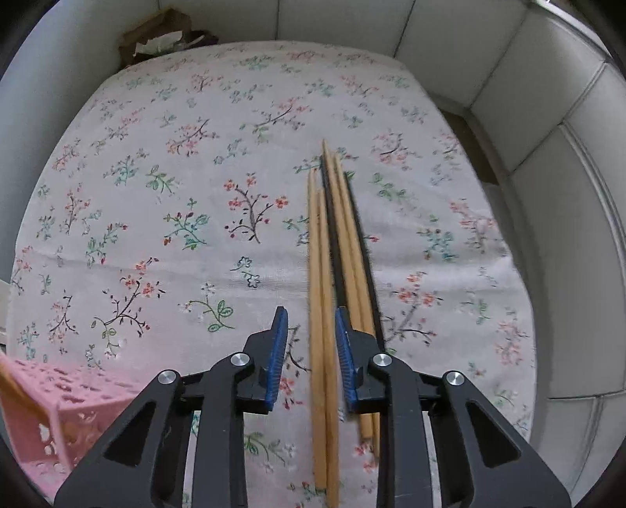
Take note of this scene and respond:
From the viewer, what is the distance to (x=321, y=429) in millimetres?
121

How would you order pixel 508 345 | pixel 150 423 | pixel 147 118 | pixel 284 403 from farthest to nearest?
pixel 147 118
pixel 508 345
pixel 284 403
pixel 150 423

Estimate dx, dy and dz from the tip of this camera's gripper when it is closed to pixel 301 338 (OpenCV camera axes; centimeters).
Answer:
(-0.7, 1.7, 1.3)

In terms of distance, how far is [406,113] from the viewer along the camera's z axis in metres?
0.24

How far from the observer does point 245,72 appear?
23.6 centimetres

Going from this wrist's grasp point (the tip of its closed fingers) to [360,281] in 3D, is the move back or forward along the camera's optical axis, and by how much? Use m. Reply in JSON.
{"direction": "forward", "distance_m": 0.029}

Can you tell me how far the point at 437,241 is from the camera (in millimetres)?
182

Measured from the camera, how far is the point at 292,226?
0.17m

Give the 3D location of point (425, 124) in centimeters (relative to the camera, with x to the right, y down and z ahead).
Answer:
(13.7, -16.1, 23.8)

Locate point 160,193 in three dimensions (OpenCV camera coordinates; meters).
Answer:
(-0.127, -0.052, 0.167)

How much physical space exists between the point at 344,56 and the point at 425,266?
335 mm

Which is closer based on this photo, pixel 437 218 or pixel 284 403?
pixel 284 403

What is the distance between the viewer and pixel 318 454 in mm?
114

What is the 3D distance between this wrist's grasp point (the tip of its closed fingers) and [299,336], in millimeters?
22

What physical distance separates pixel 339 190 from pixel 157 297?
15.9cm

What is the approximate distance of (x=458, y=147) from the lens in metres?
0.23

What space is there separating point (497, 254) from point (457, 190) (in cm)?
7.6

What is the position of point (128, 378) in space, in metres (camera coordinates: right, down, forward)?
(-0.130, 0.086, 0.115)

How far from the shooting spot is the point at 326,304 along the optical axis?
0.15 meters

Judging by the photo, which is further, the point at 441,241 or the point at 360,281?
the point at 441,241

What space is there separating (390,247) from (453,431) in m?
0.14

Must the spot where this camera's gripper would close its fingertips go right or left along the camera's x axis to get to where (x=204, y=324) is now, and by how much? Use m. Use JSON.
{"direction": "left", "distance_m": 0.069}

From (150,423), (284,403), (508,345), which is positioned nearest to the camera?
(150,423)

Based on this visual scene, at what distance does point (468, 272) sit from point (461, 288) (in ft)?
0.06

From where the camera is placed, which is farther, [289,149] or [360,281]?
[289,149]

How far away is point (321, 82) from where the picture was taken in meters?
0.24
